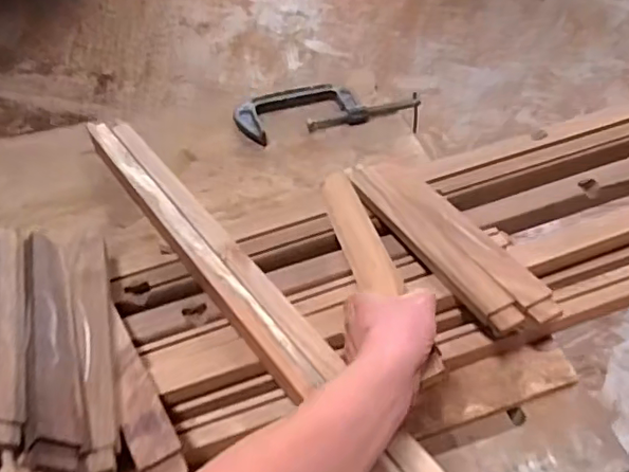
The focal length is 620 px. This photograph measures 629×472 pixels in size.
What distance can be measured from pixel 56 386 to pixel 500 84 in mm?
1963

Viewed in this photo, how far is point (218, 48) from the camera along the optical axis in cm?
235.1

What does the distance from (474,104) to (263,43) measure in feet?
2.661

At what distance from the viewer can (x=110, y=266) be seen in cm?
74.2

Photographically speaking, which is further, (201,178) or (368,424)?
(201,178)

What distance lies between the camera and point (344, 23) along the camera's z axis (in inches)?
93.44

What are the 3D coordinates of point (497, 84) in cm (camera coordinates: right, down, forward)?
(64.2, -53.2, 217.2)

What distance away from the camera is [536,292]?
0.642 meters

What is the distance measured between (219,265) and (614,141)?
57.8 centimetres

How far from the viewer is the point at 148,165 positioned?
0.819 m

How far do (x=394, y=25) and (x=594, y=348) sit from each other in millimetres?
1450

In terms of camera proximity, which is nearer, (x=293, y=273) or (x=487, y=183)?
(x=293, y=273)

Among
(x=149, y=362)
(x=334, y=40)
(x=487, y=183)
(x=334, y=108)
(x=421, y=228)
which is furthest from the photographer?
(x=334, y=40)

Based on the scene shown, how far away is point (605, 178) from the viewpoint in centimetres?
82.1

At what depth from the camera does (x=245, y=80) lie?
2.227 meters

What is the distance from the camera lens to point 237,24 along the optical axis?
244.7cm

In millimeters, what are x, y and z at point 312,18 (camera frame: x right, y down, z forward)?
(-7, -835, 2414)

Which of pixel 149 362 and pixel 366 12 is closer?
pixel 149 362

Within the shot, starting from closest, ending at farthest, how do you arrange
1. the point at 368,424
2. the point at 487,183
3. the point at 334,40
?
the point at 368,424 → the point at 487,183 → the point at 334,40

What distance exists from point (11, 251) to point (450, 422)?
0.497 metres

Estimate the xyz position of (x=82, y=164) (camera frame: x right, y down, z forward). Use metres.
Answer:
(-0.334, -0.103, 0.919)

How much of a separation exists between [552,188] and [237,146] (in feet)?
1.490

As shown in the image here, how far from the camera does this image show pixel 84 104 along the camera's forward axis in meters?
2.205
